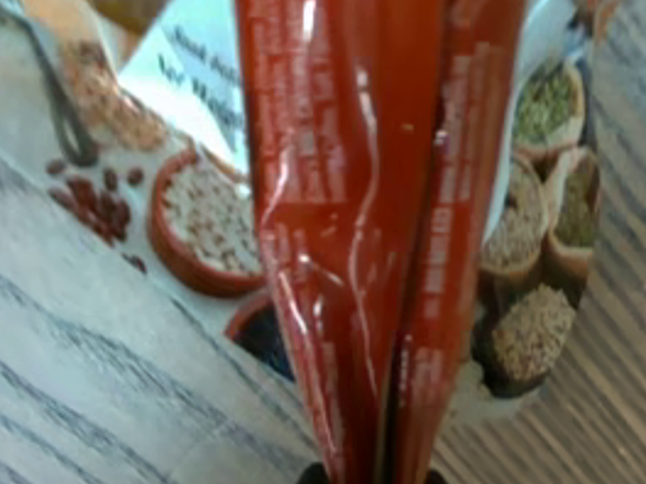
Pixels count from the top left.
less depth (the spot at column 209, row 243 vs the spot at column 639, row 470) - the spot at column 209, row 243
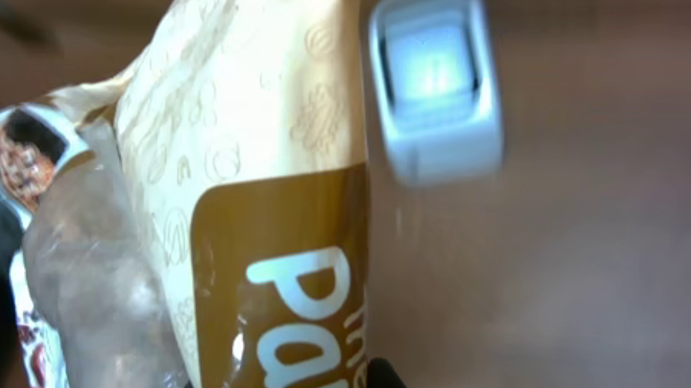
less depth (the spot at column 441, row 385 vs the spot at column 237, row 150) - the spot at column 237, row 150
